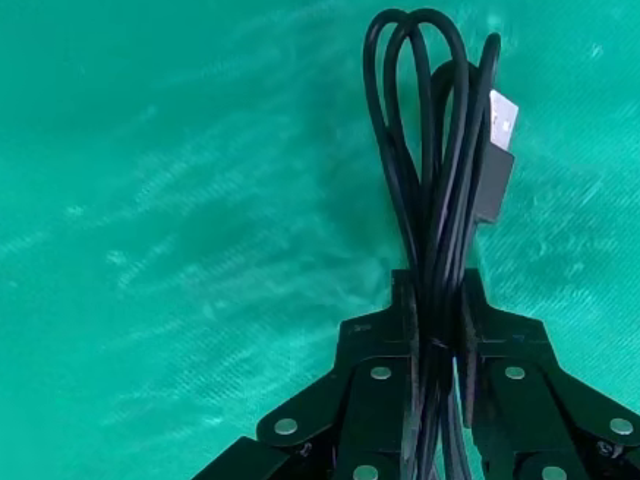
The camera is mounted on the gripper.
Between the spot at pixel 535,404 and the spot at pixel 309,126, which is at greater depth? -> spot at pixel 309,126
what depth is the spot at pixel 257,113 at
Give it in m. Number only. -> 0.169
What's the z-distance of the spot at pixel 296,388 from the camera (m)? Number only. -> 0.182
Checking: how far is the spot at pixel 252,40 from my camera right now (m)? Number only. -> 0.164
